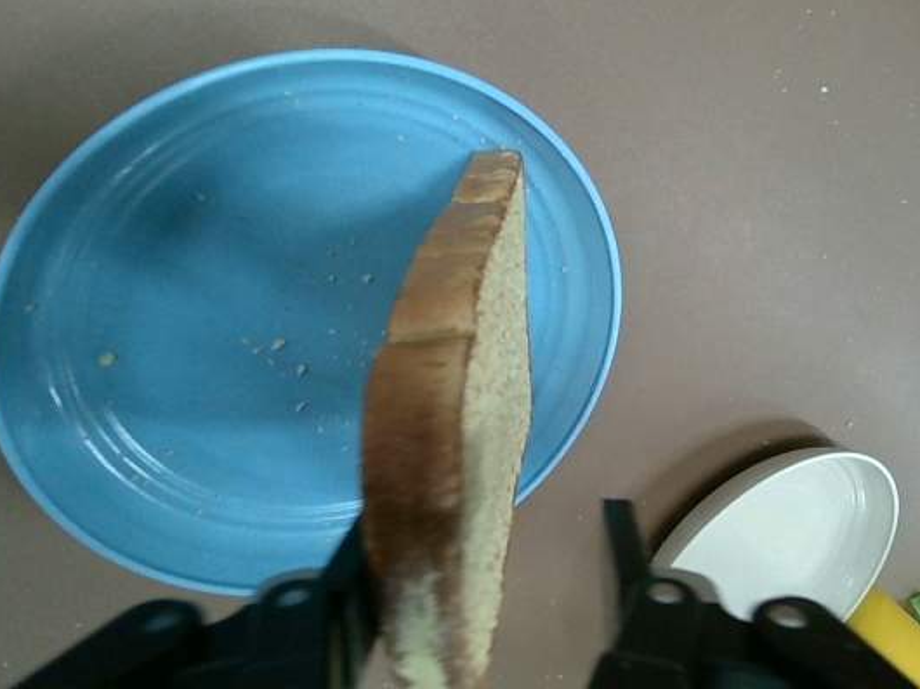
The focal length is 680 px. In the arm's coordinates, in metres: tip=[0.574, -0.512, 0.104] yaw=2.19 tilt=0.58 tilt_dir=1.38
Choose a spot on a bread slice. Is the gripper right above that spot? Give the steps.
Bread slice: at (448, 394)
Where the gripper would land: (497, 534)
Error right in the picture ≈ -0.016 m
Error up in the picture ≈ 0.069 m
Picture right, in the arm's axes = (cos(yaw), sin(yaw)) = (cos(2.19), sin(2.19)) = (-0.580, 0.814)
Picture up, in the arm's axes = (-sin(yaw), cos(yaw)) = (-0.814, -0.580)
Move = error right × picture right + error up × picture up = -0.016 × (-0.580, 0.814) + 0.069 × (-0.814, -0.580) = (-0.047, -0.053) m
Target = tip + move = (0.574, -0.512) + (-0.047, -0.053) = (0.527, -0.565) m
Distance to move = √((-0.047)² + (-0.053)²) = 0.071 m
Lined up (within 0.02 m)? 0.071 ≥ 0.02, so no
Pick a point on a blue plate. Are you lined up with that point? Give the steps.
Blue plate: at (193, 290)
Where the gripper would land: (497, 534)
Error right in the picture ≈ -0.061 m
Error up in the picture ≈ 0.031 m
Picture right, in the arm's axes = (cos(yaw), sin(yaw)) = (cos(2.19), sin(2.19)) = (-0.580, 0.814)
Picture up, in the arm's axes = (-sin(yaw), cos(yaw)) = (-0.814, -0.580)
Move = error right × picture right + error up × picture up = -0.061 × (-0.580, 0.814) + 0.031 × (-0.814, -0.580) = (0.010, -0.068) m
Target = tip + move = (0.574, -0.512) + (0.010, -0.068) = (0.584, -0.580) m
Distance to move = √(0.010² + (-0.068)²) = 0.069 m
Lined up (within 0.02 m)? 0.069 ≥ 0.02, so no
